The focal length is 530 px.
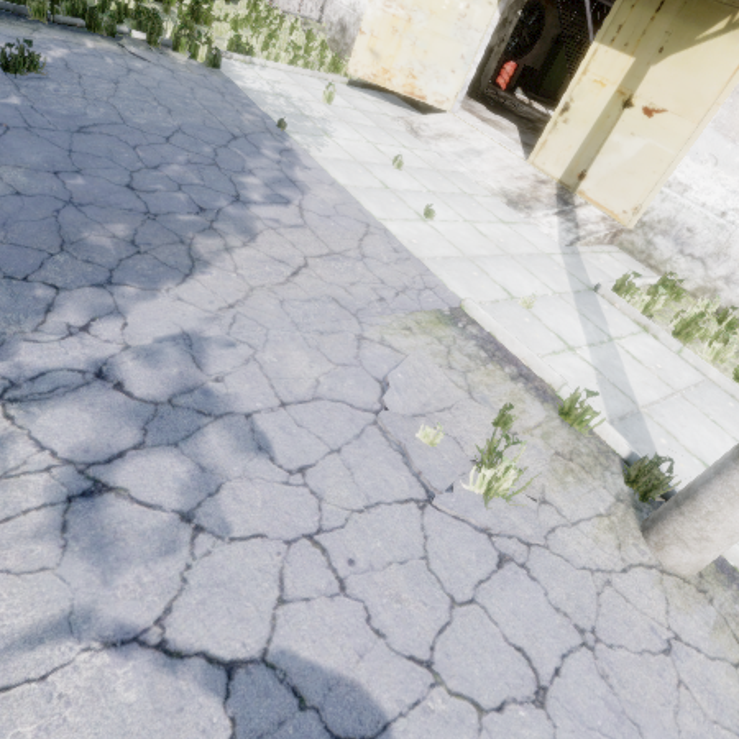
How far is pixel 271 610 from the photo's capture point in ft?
9.86

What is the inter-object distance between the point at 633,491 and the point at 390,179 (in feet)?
20.4

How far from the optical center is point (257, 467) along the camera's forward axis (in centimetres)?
363

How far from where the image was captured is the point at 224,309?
15.4 feet

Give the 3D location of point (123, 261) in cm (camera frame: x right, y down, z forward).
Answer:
(-228, -101, 468)

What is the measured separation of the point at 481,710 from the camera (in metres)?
3.07

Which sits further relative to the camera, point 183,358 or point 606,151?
point 606,151

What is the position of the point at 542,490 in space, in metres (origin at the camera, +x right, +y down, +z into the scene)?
(1.41, 0.96, 4.53)

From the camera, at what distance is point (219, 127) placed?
26.0 ft

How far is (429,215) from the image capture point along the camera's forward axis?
320 inches

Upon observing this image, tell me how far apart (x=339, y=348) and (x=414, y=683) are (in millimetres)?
2710

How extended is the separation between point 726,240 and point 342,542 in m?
9.14

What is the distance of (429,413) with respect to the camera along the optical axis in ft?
15.5

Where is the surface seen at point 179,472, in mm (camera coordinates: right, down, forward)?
(-1220, 640, 3380)

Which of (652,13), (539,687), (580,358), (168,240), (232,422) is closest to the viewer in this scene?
(539,687)

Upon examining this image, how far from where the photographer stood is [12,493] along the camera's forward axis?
9.50 ft

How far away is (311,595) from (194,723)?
838 mm

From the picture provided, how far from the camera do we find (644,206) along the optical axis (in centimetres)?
1003

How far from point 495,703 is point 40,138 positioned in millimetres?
6925

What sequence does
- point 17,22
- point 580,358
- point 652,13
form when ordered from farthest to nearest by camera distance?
point 652,13
point 17,22
point 580,358

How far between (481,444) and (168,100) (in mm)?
7373

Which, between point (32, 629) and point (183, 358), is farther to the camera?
point (183, 358)

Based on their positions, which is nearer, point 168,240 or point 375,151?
point 168,240
